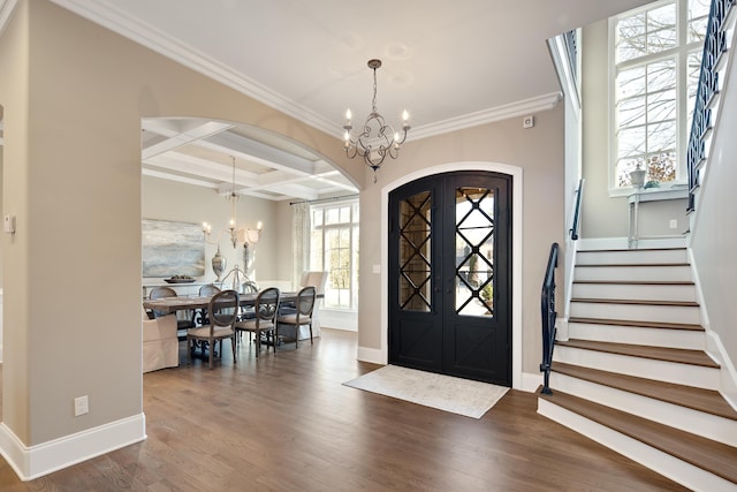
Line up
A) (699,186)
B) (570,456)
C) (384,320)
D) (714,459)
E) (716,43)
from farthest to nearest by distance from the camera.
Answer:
(384,320) > (699,186) > (716,43) > (570,456) > (714,459)

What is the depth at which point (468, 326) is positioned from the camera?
14.2 ft

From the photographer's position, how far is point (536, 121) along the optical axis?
398 cm

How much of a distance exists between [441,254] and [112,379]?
3369 mm

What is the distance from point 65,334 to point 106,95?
1.64 meters

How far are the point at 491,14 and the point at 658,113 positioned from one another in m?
4.58

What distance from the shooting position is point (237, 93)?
348 centimetres

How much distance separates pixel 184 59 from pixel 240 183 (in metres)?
4.37

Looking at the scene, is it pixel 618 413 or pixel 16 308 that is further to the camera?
pixel 618 413

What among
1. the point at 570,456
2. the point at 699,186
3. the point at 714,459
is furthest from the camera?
the point at 699,186

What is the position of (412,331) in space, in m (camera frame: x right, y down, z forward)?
(0.56, 1.07, 4.76)

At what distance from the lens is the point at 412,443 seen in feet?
9.16

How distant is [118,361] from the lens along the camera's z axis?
8.77 feet

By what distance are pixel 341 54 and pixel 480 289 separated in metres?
2.81

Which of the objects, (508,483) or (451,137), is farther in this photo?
(451,137)

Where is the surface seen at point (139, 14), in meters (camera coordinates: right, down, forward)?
(-1.58, -1.60, 2.62)

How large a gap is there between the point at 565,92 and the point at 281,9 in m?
2.94

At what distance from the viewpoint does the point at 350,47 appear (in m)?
2.97

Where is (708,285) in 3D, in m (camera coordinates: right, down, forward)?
(2.81, 0.32, 3.12)

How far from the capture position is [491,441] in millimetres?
2797

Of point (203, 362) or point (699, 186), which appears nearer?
point (699, 186)

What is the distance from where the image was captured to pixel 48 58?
2402 millimetres

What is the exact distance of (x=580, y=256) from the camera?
471cm
